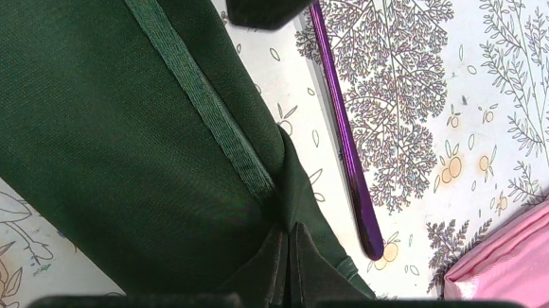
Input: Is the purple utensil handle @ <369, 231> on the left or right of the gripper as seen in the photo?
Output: Right
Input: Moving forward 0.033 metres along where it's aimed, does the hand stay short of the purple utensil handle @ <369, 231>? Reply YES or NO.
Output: NO
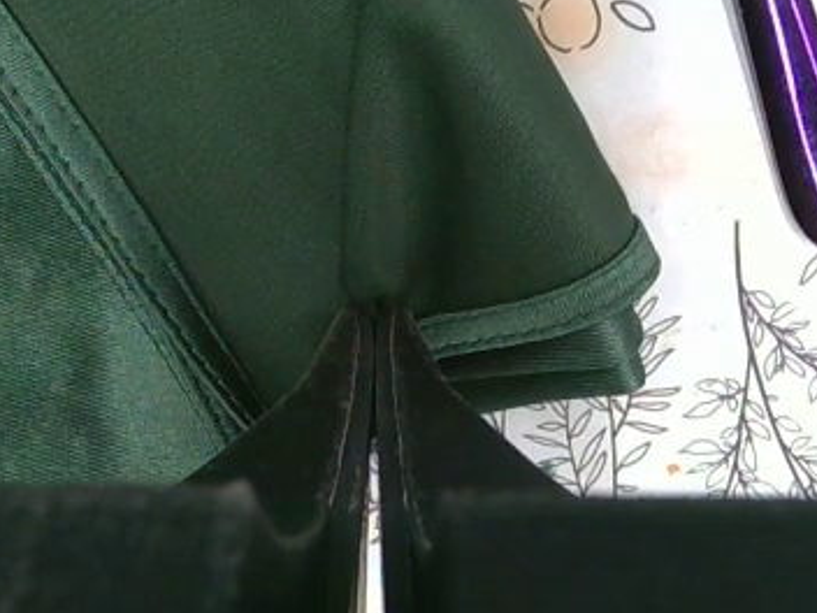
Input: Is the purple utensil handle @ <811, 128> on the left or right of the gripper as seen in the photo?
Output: Right
